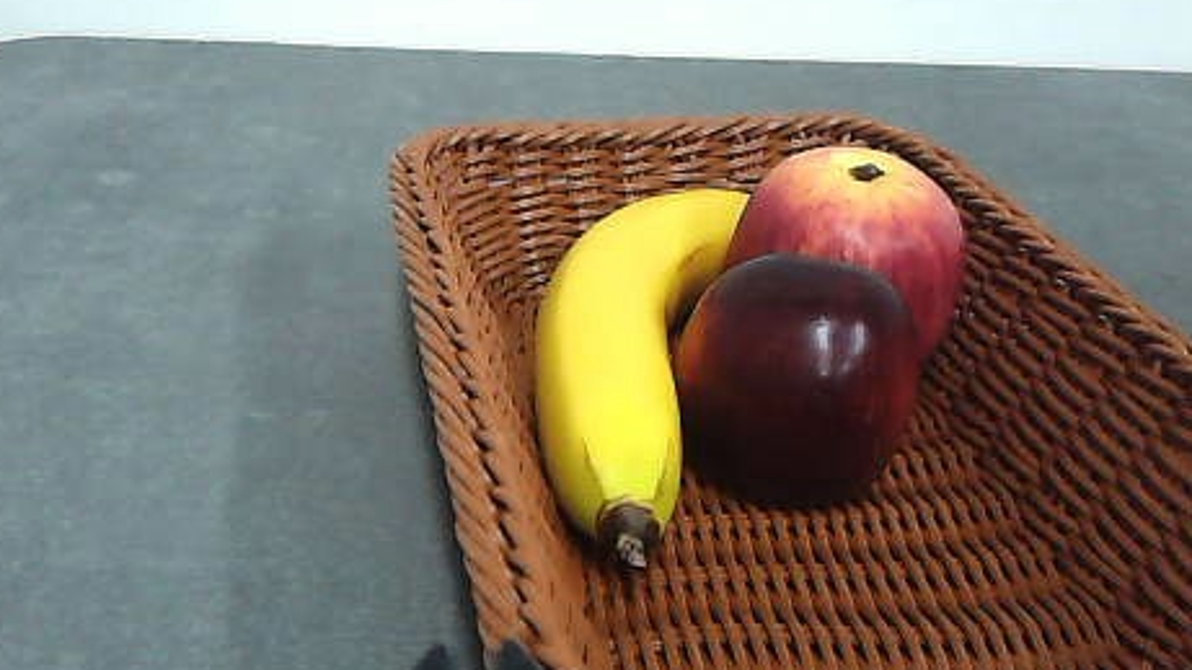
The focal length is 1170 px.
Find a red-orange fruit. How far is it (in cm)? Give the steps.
Position in the image: (851, 213)
Edge pixels: (758, 183), (960, 287)
Span in the image = √((960 - 758)² + (287 - 183)²) = 227 px
Physical span ≈ 6.8 cm
Distance from the camera = focal length × physical span / span in the image = 1170 × 6.8 / 227 = 35.0 cm
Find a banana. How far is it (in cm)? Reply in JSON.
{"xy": [616, 371], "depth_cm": 32.0}
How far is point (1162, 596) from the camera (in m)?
0.29
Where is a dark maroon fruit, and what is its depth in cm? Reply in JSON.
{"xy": [800, 371], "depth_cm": 30.5}
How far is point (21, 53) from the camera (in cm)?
72.5
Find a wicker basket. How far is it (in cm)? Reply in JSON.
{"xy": [484, 451], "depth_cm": 26.7}
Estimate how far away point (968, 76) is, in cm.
72.8
